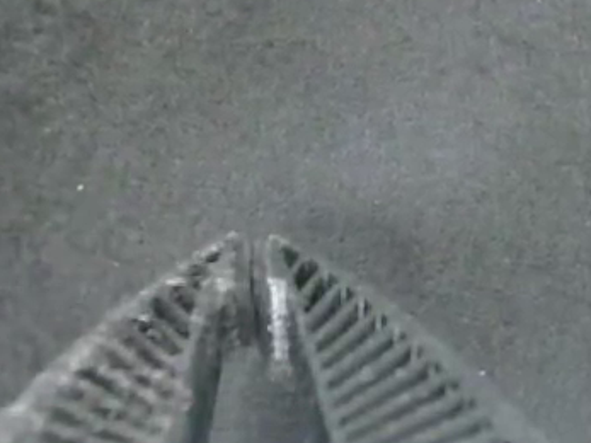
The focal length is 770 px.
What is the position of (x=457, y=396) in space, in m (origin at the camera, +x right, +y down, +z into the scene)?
(0.019, 0.021, 0.093)

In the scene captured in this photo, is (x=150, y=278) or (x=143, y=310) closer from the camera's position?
(x=143, y=310)

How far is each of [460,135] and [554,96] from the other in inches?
0.96

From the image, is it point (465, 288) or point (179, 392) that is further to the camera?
point (465, 288)

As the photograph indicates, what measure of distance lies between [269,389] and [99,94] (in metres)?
0.066

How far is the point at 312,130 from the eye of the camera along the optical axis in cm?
15.9

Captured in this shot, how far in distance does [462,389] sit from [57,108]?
3.80 inches

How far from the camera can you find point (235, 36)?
0.518ft

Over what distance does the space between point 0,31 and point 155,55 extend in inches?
1.17

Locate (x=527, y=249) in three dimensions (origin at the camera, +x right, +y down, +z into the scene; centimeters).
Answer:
(4.9, 0.6, 16.4)

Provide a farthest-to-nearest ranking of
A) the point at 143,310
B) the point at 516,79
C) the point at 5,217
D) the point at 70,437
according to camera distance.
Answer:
the point at 516,79 → the point at 5,217 → the point at 143,310 → the point at 70,437

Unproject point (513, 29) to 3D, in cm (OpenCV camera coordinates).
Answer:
(4.9, -4.3, 16.9)

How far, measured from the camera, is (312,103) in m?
0.159

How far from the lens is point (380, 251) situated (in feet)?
0.521

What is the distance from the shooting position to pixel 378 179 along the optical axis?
160mm

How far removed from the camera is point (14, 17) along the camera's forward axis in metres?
0.151

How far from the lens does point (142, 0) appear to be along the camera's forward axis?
0.509 feet

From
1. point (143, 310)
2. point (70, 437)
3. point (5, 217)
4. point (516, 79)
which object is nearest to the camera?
point (70, 437)

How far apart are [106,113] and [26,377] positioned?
0.051m

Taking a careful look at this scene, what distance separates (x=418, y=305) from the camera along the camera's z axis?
0.159 meters

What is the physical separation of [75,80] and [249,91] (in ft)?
0.112

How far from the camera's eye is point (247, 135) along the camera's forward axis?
156mm
